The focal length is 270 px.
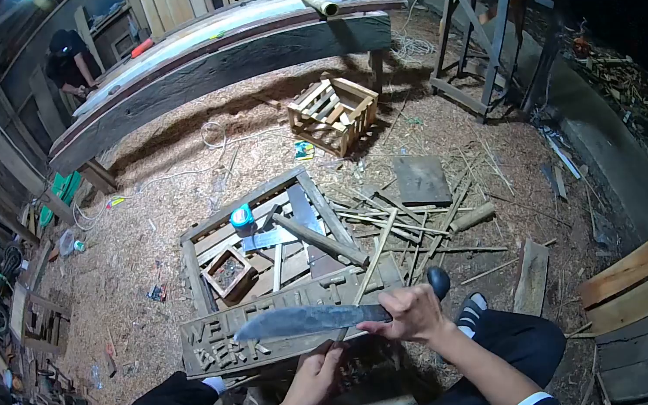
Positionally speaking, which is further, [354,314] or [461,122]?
[461,122]

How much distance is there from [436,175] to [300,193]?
65.4 centimetres

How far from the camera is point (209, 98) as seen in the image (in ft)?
4.746

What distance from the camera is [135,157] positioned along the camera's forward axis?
1.431 m

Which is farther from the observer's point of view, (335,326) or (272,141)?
(272,141)

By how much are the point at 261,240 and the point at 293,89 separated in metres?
1.070

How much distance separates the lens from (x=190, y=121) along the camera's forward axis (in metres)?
1.423

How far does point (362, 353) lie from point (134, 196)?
5.031 ft

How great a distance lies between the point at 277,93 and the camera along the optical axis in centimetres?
138.5

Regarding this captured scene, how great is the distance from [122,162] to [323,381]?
1829 millimetres

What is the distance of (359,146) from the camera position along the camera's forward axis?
123.5 centimetres

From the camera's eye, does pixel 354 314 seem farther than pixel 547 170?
No

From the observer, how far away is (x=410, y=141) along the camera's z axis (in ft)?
3.995

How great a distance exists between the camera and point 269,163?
1.241 meters

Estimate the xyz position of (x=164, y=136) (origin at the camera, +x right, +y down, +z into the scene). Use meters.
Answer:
(-0.984, -0.426, 1.413)

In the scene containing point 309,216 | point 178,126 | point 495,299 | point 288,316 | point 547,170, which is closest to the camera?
point 288,316

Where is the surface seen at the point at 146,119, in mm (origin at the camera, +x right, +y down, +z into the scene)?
(-851, -417, 1034)

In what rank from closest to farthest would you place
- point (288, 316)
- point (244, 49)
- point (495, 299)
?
point (288, 316) → point (495, 299) → point (244, 49)

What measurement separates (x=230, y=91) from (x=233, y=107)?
0.739 ft

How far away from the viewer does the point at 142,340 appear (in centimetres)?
88.1

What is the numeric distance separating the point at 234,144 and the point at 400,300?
1.219 metres

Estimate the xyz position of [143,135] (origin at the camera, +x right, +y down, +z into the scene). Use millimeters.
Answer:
(-1195, -466, 1444)

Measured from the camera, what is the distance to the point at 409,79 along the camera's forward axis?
1.481 m
